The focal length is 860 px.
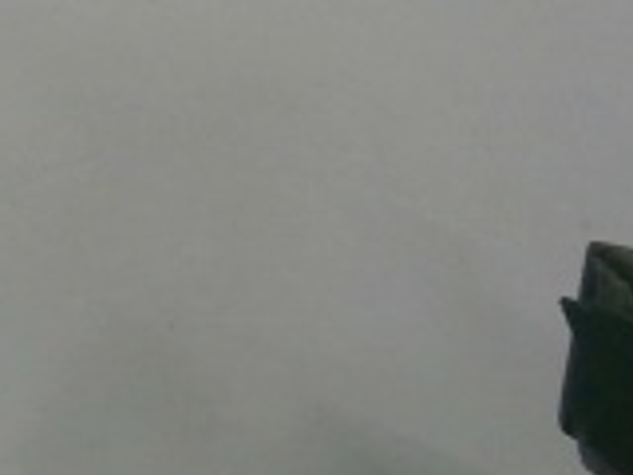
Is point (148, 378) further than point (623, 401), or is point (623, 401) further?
point (148, 378)

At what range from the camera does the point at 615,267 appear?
8.9 centimetres

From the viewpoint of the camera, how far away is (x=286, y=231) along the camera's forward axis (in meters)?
0.147

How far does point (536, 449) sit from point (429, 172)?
0.166 feet

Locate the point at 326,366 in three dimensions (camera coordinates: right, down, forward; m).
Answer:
(0.001, 0.020, 0.136)

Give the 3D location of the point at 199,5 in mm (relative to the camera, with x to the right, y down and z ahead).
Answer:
(-24, -46, 171)

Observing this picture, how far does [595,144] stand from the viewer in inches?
6.68

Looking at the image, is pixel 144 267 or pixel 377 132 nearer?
pixel 144 267

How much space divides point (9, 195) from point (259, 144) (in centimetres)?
4.5

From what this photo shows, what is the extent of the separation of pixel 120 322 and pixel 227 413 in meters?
0.022

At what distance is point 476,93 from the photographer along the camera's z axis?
0.171 metres

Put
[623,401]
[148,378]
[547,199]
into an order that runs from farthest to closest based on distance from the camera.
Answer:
[547,199], [148,378], [623,401]

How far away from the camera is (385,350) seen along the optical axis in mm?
139

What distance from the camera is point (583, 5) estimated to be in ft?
0.619

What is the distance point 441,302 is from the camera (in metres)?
0.146

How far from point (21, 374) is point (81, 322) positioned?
12mm

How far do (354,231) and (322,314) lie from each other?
1.7cm

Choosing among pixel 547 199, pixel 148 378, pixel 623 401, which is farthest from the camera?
pixel 547 199

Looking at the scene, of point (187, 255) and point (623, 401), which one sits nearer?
point (623, 401)

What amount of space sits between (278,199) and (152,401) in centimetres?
4.3

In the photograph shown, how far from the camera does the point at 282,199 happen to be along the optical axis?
0.150m

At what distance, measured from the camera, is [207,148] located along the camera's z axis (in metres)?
0.153

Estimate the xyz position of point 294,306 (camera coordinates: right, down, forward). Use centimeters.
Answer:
(-0.4, 1.1, 14.0)
